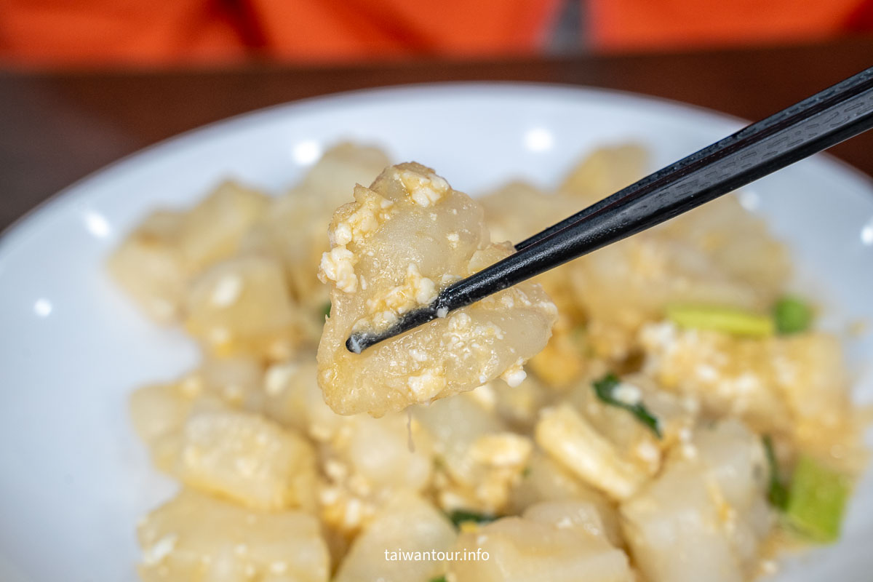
From where the picture was taken, the green scallion piece at pixel (721, 319) is about 18.9cm away.
